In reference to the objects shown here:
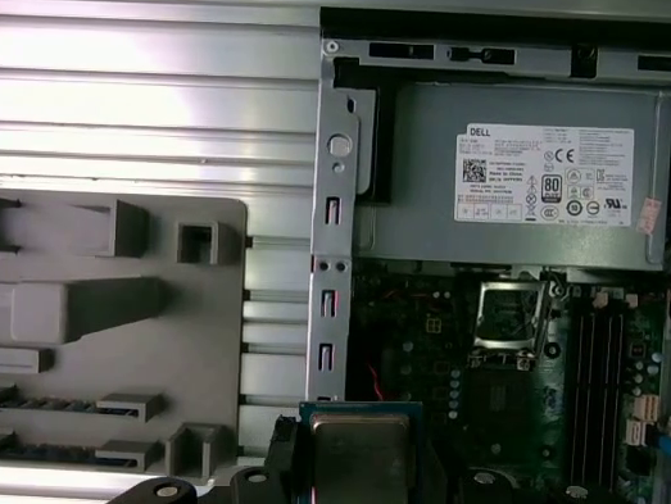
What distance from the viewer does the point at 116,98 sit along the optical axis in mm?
392

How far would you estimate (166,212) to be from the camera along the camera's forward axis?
15.10 inches

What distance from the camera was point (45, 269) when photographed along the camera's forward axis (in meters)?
0.381

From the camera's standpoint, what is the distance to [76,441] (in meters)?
0.376

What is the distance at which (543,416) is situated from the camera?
362 millimetres

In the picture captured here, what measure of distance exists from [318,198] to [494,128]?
0.276ft

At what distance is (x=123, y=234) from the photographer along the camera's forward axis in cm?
35.4

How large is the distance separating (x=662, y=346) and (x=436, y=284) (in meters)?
0.172

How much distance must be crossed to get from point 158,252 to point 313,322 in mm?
214

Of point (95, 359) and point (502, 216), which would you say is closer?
point (502, 216)

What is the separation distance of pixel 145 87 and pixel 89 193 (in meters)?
0.090

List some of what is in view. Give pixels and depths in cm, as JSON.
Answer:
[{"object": "white printed label", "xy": [548, 173], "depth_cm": 22.4}, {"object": "green motherboard", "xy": [444, 372], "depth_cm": 35.6}, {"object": "grey box-shaped power supply", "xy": [521, 240], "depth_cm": 22.4}]

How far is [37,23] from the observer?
395mm

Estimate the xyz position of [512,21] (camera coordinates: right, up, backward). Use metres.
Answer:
(0.073, 0.095, -0.213)

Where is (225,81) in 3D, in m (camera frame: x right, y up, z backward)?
(-0.083, 0.128, -0.390)

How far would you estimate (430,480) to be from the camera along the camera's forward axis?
0.445ft

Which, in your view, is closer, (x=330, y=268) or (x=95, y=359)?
(x=330, y=268)

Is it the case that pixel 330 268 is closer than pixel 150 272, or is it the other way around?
pixel 330 268
